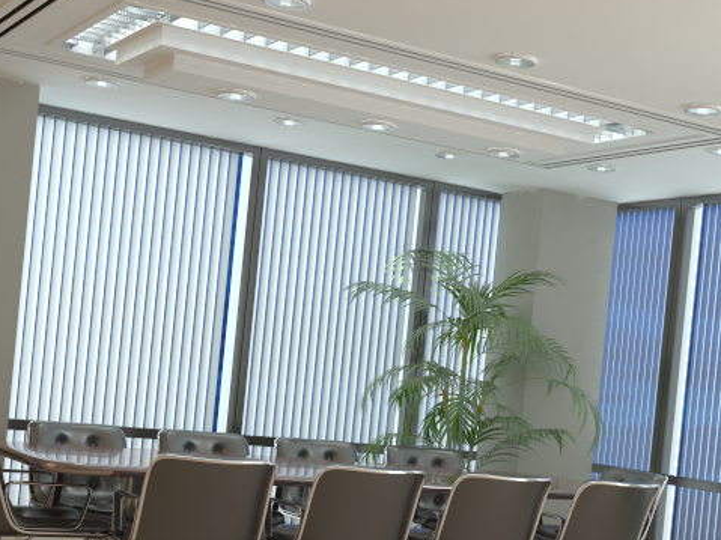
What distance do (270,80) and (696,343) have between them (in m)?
4.76

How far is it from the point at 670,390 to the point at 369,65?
4439 millimetres

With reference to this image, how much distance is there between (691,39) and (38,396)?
5.56 metres

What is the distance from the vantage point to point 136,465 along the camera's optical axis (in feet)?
22.1

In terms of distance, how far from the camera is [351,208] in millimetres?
11043

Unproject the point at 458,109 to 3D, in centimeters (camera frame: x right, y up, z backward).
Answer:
(59, 95, -802)

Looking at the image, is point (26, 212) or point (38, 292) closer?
point (26, 212)

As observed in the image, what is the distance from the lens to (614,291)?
1158cm

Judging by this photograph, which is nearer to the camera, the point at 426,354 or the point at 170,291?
the point at 170,291

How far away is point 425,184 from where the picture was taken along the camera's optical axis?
11.3 m

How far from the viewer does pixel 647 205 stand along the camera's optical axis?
11213mm

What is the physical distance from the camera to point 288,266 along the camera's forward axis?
10804mm

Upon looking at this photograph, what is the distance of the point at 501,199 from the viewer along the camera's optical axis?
38.1 ft

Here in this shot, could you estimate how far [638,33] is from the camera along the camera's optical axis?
20.8 feet

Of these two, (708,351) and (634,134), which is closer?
(634,134)

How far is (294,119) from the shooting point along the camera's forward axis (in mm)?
9238

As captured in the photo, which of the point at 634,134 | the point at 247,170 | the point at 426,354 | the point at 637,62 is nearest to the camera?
the point at 637,62

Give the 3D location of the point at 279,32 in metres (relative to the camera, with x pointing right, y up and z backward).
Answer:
(-0.42, 1.22, -7.01)

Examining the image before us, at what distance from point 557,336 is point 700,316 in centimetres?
119

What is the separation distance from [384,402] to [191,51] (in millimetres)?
4687

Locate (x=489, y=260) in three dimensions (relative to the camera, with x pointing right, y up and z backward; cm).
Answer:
(114, 7, -1171)

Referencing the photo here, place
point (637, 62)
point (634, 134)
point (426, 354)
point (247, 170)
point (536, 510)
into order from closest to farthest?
point (637, 62)
point (536, 510)
point (634, 134)
point (247, 170)
point (426, 354)

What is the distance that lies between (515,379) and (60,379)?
3.73 meters
